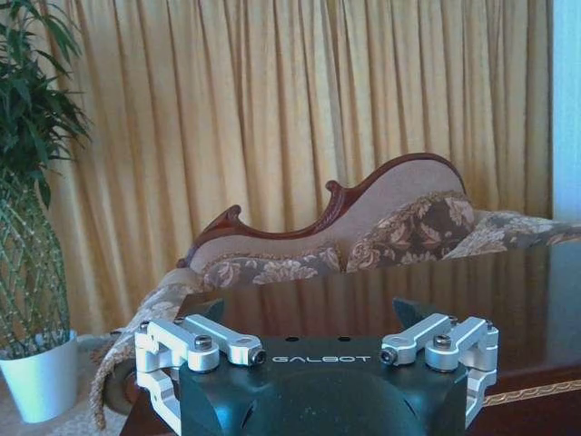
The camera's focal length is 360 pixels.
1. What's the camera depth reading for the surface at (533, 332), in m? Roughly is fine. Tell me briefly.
Estimated at 0.5 m.
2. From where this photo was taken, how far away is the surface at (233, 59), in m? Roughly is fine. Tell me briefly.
Close to 2.3 m.
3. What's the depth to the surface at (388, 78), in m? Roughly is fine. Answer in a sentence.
It's roughly 2.5 m from the lens.
